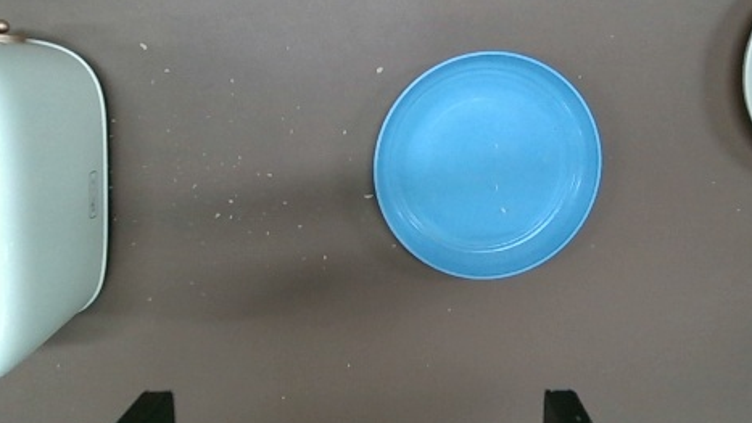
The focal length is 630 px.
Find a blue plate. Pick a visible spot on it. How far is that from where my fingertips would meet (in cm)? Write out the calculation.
Where the fingertips would meet: at (362, 403), depth ≈ 16.4 cm
Blue plate: at (487, 153), depth ≈ 55.1 cm
Forward = object depth − fingertip depth = 55.1 − 16.4 = 38.7 cm
Right of the fingertips ≈ 8.6 cm
Down from the fingertips ≈ -7.5 cm
Straight-line distance = √(forward² + right² + down²) = √(38.7² + 8.6² + (-7.5)²) = 40.3 cm
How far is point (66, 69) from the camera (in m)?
0.46
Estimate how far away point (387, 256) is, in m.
0.56
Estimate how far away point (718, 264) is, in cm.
59.6
